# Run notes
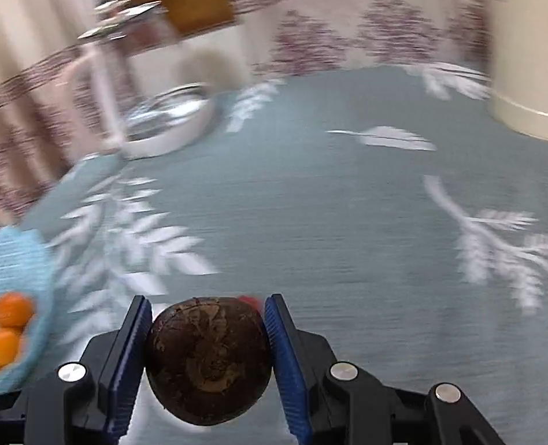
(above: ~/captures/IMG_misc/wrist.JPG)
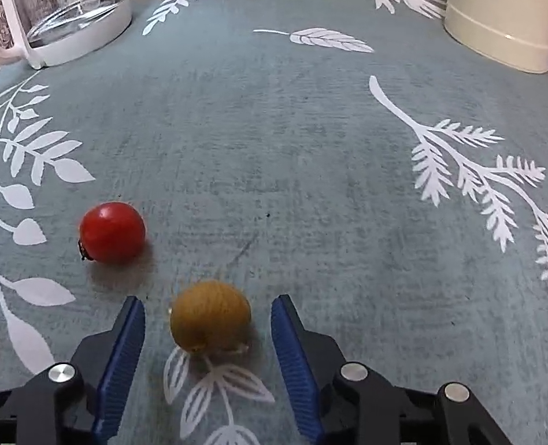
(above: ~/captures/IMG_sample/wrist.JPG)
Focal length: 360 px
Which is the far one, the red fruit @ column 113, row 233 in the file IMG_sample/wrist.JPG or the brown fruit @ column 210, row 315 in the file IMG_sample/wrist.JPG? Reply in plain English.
The red fruit, by depth.
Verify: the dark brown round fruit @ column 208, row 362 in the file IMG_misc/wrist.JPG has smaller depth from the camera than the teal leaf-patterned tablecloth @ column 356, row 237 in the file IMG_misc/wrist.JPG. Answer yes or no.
Yes
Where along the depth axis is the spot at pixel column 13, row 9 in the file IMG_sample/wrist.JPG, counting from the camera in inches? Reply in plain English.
Its depth is about 10.3 inches.
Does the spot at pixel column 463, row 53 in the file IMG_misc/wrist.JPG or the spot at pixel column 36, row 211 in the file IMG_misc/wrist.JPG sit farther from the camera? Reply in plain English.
That would be the spot at pixel column 463, row 53 in the file IMG_misc/wrist.JPG.
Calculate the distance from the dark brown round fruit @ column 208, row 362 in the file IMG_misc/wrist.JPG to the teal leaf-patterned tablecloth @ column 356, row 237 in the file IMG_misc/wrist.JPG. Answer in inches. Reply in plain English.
Best guess: 7.0 inches.
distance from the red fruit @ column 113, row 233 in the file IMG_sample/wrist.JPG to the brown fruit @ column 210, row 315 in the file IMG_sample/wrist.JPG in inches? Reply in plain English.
I'd say 2.4 inches.
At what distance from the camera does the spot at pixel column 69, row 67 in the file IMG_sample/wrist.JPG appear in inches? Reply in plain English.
The camera is 11.9 inches from the spot at pixel column 69, row 67 in the file IMG_sample/wrist.JPG.
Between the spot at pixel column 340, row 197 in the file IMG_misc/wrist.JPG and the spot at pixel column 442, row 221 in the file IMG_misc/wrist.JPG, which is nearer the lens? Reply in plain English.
The spot at pixel column 442, row 221 in the file IMG_misc/wrist.JPG, I think.
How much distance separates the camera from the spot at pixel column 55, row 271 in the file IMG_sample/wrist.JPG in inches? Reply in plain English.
The depth is 6.0 inches.
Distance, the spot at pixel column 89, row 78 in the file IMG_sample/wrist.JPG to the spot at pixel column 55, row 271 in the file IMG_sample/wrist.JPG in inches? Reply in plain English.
Approximately 8.1 inches.
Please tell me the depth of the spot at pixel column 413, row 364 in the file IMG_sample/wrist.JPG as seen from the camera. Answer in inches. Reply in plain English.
That's 4.6 inches.
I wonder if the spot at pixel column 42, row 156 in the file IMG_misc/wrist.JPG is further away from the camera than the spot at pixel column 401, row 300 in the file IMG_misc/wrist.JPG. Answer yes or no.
Yes
